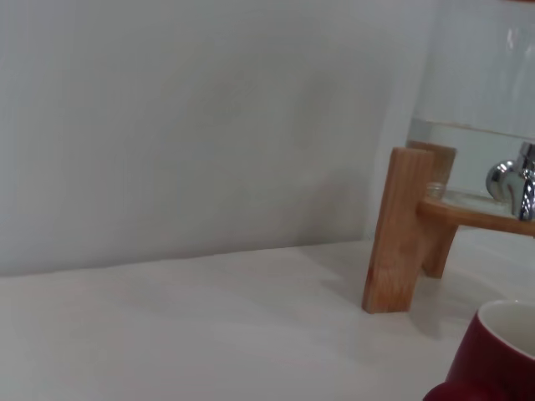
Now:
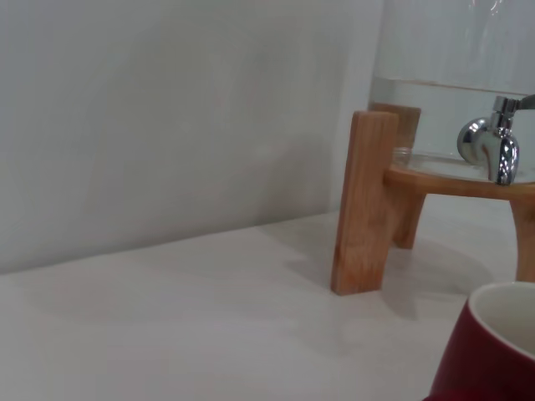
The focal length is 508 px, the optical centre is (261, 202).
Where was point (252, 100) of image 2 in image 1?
[299, 131]
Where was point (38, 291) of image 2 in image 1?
[106, 285]
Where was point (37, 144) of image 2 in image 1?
[114, 159]
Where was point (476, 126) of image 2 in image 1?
[504, 167]
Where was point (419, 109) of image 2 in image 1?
[455, 149]
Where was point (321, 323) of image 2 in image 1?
[352, 335]
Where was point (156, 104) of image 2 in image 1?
[216, 131]
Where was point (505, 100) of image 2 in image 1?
[530, 146]
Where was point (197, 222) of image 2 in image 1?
[242, 238]
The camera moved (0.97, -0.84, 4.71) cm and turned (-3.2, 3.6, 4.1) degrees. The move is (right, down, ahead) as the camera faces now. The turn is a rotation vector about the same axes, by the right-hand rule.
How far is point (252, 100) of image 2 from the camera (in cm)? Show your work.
Same point in image 1: (299, 131)
Lens distortion: small
Corrected for the turn = (299, 131) rotated by (3.2, -3.6, -4.1) degrees = (261, 101)
Disparity in x = 261 - 252 = 9 px, too small to triangulate
Depth ≈ 48.9 cm
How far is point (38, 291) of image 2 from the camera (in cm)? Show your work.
Same point in image 1: (106, 285)
Lens distortion: small
Corrected for the turn = (106, 285) rotated by (3.2, -3.6, -4.1) degrees = (77, 270)
Disparity in x = 77 - 38 = 39 px
Pixels from centre = 77 - 261 = -184 px
Depth = (focal length * move right - pixels from centre * move ahead) / disparity = (508 * 0.97 - (-184) * 4.71) / 39 = (492.76 - (-866.64)) / 39 = 1359.4 / 39 = 34.9 cm
